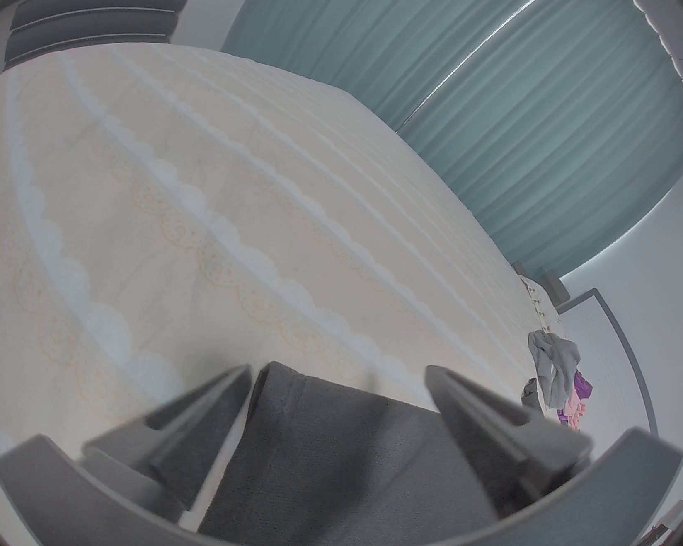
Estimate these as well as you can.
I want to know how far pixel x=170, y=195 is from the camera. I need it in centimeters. about 10.2 cm
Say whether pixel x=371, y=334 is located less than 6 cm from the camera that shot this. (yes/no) no
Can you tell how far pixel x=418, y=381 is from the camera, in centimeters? about 14.8 cm
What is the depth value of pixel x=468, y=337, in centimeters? about 23.6 cm
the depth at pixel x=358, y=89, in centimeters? about 113.1 cm
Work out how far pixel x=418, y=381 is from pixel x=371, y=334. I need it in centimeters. about 5.6 cm
